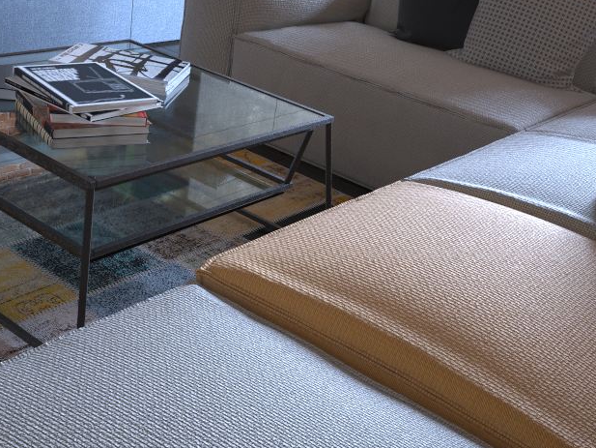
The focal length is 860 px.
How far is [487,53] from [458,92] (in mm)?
332

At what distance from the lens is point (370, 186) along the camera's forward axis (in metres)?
2.81

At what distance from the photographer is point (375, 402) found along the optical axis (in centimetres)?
117

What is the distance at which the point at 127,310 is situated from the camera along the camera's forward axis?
4.35 ft

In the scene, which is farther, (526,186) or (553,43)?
(553,43)

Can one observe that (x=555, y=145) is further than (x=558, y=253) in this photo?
Yes

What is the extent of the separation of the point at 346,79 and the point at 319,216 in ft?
3.76

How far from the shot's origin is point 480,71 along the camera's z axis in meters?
2.86

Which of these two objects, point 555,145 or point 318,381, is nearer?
point 318,381

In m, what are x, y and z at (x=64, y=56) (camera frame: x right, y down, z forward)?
(-0.59, -0.42, 2.15)

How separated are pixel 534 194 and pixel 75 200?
103 cm

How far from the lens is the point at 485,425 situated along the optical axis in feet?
3.91

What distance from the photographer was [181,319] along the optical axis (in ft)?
4.22

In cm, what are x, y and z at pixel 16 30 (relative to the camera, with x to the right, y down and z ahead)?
(-114, -78, 345)

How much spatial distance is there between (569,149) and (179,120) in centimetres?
99

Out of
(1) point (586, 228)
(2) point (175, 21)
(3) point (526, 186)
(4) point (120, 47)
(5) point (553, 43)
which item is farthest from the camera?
(2) point (175, 21)

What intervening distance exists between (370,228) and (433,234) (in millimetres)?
116

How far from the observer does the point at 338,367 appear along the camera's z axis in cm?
126

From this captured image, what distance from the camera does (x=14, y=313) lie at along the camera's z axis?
1863 mm

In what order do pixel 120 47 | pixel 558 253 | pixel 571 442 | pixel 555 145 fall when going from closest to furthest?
pixel 571 442 → pixel 558 253 → pixel 555 145 → pixel 120 47

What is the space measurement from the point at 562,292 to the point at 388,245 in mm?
305

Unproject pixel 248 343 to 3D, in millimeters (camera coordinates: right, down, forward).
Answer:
(-71, 173, 1244)

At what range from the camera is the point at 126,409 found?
40.8 inches
